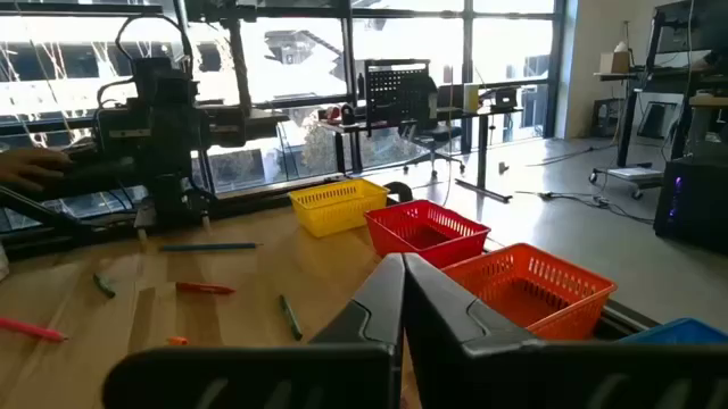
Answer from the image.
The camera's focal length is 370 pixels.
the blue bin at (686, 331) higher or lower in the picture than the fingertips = lower
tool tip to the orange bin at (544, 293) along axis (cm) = 23.8
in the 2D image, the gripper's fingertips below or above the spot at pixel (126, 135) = below
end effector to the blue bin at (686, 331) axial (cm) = 15.3
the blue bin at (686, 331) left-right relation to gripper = right
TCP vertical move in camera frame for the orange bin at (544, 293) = down
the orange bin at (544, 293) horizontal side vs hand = right
